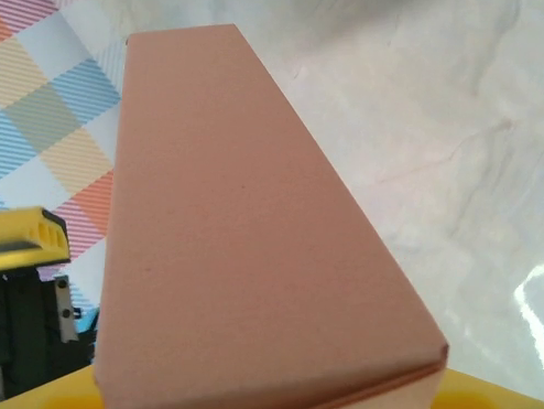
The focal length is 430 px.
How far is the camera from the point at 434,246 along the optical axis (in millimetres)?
258

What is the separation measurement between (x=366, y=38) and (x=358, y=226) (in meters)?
0.148

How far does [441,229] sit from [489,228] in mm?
34

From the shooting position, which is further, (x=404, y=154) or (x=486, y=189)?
(x=404, y=154)

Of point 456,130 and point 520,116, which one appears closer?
point 520,116

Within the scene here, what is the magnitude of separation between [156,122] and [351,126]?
0.551 ft

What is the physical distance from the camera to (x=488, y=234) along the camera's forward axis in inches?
8.39

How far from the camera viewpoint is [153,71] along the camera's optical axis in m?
0.121

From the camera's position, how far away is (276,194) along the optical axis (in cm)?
7.6

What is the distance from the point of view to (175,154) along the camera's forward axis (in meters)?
0.084

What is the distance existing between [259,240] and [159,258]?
0.015 meters

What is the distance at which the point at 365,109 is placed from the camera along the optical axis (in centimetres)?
22.6

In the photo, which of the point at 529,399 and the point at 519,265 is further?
the point at 519,265

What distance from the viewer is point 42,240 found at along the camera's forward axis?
234 mm

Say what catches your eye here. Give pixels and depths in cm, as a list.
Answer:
- paper box (229, 262): 6.3 cm

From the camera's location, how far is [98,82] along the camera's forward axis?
0.733m

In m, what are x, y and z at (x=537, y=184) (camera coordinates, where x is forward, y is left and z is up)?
(0.171, -0.104, 0.008)

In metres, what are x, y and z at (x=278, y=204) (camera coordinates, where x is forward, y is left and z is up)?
(0.074, -0.001, 0.000)
